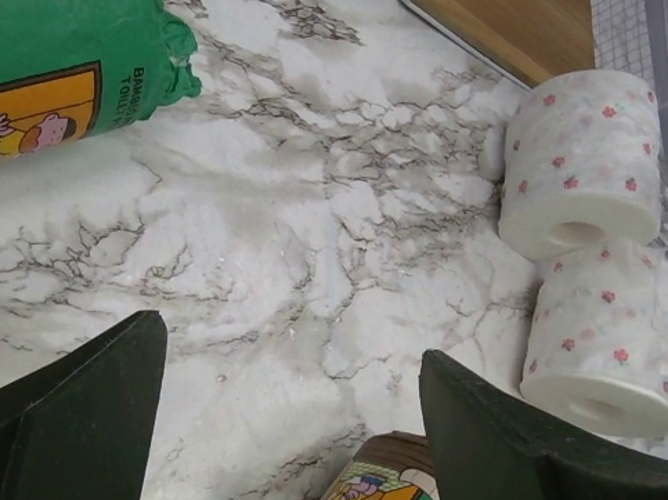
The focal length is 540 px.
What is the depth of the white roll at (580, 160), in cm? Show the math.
Actual span ≈ 13.3 cm
Edge pixels: (580, 72), (580, 246)
Span in the image = 246 - 72 = 174 px
Depth = focal length · actual span / span in the image = 540 · 13.3 / 174 = 41.3 cm
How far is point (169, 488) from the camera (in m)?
0.255
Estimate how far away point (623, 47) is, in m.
0.677
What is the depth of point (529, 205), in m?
0.402
